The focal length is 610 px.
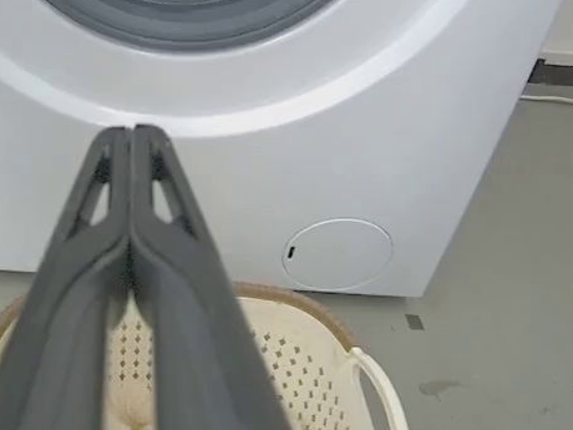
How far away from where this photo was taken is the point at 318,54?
0.529 metres

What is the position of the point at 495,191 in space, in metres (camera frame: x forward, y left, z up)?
(0.978, -0.297, 0.039)

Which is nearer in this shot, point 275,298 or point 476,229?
point 275,298

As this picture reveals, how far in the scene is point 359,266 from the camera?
2.305 feet

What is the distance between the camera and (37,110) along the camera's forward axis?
0.507 m

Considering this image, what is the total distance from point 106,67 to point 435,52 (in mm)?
277

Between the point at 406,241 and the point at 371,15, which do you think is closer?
the point at 371,15

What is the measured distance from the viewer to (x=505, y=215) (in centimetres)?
94.2

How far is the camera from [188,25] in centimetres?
49.9

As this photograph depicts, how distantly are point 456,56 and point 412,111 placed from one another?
6.1 centimetres

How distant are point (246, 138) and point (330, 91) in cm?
8.6

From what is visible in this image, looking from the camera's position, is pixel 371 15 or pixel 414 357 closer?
pixel 371 15

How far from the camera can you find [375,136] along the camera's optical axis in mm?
577

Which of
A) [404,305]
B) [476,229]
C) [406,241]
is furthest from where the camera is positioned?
[476,229]

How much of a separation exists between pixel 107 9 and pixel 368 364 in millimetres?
346

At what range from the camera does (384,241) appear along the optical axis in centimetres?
67.8

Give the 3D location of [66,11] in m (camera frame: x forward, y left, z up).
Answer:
(0.468, 0.180, 0.167)

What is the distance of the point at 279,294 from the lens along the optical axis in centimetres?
54.7

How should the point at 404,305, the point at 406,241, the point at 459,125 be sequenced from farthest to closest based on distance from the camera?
the point at 404,305 > the point at 406,241 > the point at 459,125

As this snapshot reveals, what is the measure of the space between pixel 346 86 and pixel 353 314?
30.7cm

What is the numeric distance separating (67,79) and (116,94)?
0.046 metres

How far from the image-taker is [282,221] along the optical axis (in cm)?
63.9

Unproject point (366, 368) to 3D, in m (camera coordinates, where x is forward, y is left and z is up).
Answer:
(0.499, -0.055, -0.111)
